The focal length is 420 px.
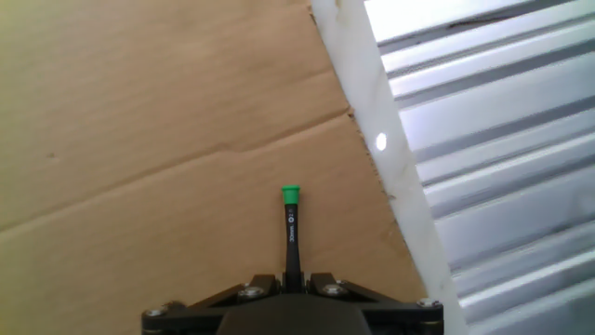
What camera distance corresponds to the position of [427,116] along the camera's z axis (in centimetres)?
29.6

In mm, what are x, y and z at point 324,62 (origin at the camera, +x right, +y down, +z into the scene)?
(17, -68, 281)

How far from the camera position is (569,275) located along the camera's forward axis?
0.994 feet

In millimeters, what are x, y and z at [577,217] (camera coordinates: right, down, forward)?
(201, 39, 306)

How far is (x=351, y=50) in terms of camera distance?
0.29 meters

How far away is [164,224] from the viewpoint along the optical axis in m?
0.27

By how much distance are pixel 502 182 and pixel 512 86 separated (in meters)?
0.07

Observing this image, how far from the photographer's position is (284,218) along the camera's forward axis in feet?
0.90

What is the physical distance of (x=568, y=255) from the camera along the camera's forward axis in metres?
0.30

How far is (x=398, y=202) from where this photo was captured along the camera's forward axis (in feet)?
0.95

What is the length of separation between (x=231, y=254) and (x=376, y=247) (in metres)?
0.10

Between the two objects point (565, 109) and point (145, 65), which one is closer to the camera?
point (145, 65)

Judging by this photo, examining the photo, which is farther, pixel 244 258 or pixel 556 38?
pixel 556 38

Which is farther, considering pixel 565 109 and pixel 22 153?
pixel 565 109

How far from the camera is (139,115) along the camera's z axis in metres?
0.27

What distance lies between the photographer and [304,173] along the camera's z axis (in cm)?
27.7

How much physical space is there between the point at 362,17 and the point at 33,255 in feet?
0.86

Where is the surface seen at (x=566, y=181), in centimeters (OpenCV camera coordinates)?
(19.3, 1.3, 30.6)

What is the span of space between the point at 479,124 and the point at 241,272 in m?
0.20

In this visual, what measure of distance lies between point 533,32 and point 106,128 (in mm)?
304

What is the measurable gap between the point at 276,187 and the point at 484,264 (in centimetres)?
15.7
